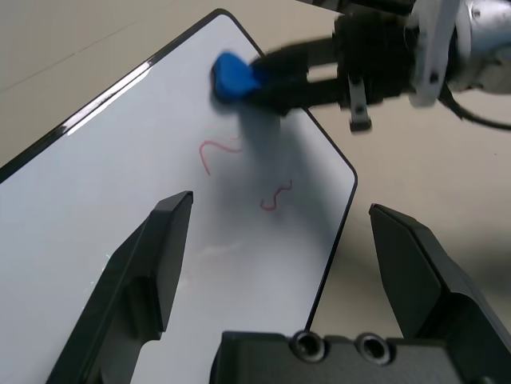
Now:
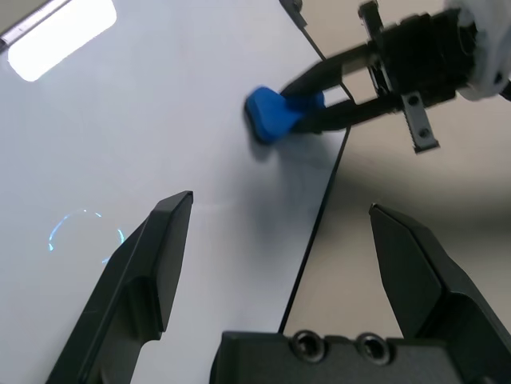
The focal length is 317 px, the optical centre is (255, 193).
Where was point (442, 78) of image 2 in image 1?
moved
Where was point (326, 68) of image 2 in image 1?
moved
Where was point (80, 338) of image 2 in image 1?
on the gripper
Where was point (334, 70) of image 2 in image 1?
moved
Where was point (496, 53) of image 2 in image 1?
moved
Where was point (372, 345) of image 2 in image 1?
on the gripper
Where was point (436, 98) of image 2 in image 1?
moved
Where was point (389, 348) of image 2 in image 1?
on the gripper
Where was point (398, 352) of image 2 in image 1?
on the gripper
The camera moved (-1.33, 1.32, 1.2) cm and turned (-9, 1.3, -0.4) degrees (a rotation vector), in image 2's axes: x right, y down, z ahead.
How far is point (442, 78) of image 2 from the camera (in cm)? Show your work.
Match in image 1: it moved, so can't triangulate
Depth by eye ≈ 19.8 cm
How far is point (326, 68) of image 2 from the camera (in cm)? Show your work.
Match in image 1: it moved, so can't triangulate
Depth by eye ≈ 23.0 cm
